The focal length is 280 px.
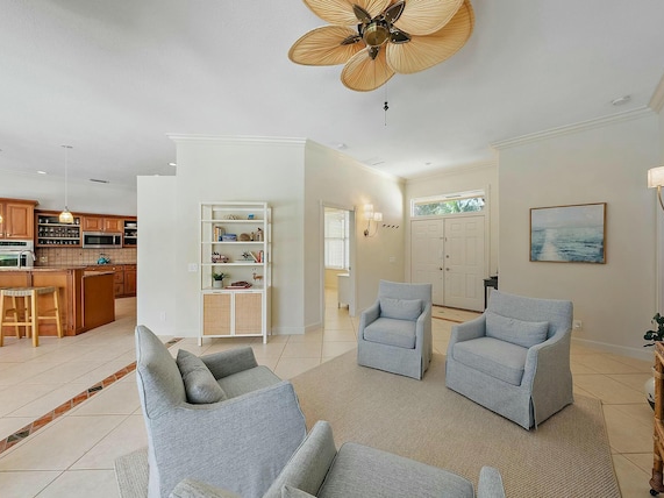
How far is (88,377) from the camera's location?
2925 millimetres

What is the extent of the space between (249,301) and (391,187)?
4125 millimetres

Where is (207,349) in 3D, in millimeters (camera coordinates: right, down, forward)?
(-1664, 1346, 3765)

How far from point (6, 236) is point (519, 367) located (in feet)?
30.6

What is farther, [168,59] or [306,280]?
[306,280]

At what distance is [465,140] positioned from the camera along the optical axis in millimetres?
4311

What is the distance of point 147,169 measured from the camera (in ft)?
19.0

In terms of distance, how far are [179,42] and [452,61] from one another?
2299 millimetres

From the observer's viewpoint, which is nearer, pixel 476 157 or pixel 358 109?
pixel 358 109

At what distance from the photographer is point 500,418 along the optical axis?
86.0 inches

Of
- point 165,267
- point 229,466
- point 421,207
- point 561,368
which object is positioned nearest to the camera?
point 229,466

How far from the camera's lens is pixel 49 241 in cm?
671

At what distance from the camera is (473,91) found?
295 cm

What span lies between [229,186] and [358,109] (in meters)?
2.18

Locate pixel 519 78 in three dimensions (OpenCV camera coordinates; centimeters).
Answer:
(183, -166, 272)

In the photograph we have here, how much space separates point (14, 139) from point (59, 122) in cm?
134

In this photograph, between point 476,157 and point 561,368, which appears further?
point 476,157

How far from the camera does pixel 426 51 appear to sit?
1.81 meters

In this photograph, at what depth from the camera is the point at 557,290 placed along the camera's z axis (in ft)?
12.7

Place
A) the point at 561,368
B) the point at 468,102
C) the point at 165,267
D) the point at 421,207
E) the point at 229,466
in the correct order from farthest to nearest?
1. the point at 421,207
2. the point at 165,267
3. the point at 468,102
4. the point at 561,368
5. the point at 229,466

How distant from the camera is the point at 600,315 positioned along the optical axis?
3587 millimetres

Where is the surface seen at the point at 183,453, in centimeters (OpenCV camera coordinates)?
(-66, 91, 125)

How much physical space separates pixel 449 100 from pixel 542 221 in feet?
7.47
